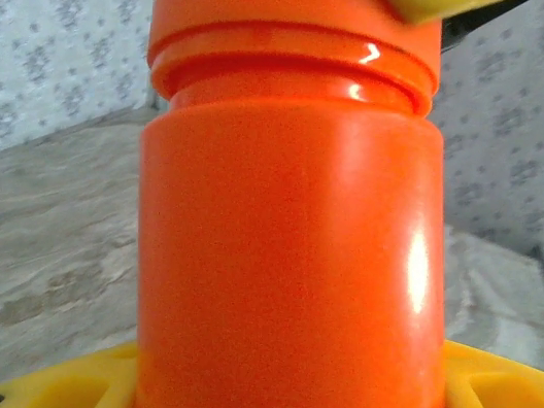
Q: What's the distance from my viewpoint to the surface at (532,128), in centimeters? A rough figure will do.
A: 59 centimeters
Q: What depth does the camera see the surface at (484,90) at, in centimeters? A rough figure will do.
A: 59 centimeters
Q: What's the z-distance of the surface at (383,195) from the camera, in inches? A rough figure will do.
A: 2 inches
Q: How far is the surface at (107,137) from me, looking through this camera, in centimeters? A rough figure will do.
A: 62 centimeters
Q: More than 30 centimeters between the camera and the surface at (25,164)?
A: yes
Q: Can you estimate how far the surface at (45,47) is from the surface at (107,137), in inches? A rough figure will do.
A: 6 inches
